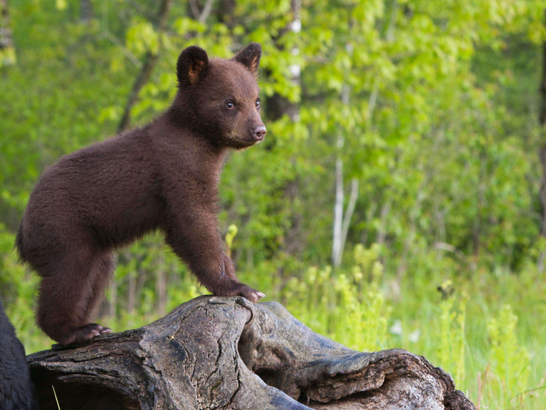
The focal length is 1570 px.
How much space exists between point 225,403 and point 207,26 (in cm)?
1137

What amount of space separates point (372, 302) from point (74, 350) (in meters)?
3.41

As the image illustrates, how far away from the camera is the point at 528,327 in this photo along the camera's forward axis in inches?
556

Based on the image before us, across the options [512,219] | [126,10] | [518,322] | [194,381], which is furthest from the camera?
[126,10]

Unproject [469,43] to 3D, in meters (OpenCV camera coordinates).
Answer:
(2.28, -1.86, 18.41)

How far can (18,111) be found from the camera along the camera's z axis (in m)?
24.3

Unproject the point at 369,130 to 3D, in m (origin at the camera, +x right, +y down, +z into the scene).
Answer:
(1.14, -0.88, 18.74)

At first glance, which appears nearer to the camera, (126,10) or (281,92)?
(281,92)

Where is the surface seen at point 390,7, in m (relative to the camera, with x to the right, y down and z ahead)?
(2.11, -3.56, 28.64)

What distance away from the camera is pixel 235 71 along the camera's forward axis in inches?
235

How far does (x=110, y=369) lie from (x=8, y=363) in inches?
19.2

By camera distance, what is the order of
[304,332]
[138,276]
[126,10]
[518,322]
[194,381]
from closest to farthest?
1. [194,381]
2. [304,332]
3. [518,322]
4. [138,276]
5. [126,10]

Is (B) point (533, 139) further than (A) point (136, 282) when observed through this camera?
Yes

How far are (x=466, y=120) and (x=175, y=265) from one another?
4.55 m

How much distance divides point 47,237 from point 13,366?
56 centimetres

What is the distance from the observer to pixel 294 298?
13.8 metres

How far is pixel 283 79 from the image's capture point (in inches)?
601

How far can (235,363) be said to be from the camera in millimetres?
5516

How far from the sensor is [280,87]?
15.2 metres

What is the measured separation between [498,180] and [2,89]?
355 inches

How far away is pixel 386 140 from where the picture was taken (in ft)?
59.7

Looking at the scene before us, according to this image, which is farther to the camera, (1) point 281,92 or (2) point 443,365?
(1) point 281,92

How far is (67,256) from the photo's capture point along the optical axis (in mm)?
5779
